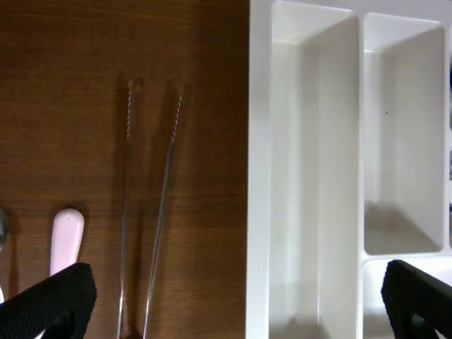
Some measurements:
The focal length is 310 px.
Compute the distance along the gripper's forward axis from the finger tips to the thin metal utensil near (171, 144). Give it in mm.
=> 173 millimeters.
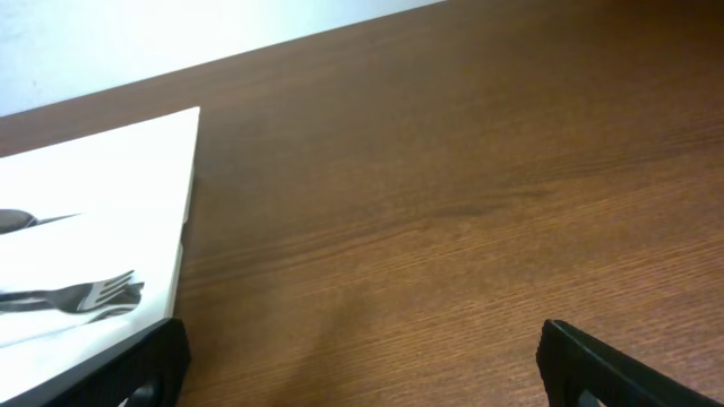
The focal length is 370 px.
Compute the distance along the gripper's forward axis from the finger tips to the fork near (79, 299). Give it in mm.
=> 150 millimeters.
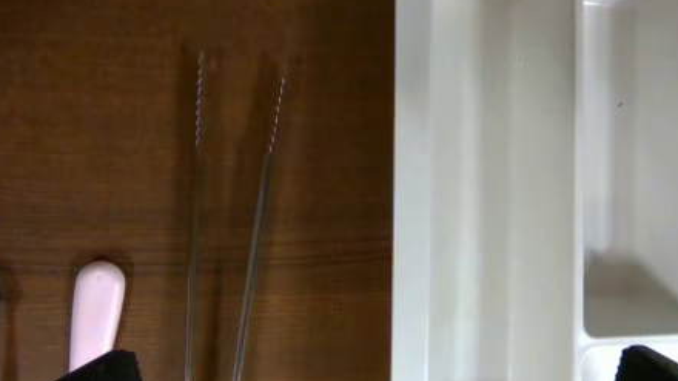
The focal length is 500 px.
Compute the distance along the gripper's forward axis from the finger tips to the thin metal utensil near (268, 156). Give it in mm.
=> 173 millimeters.
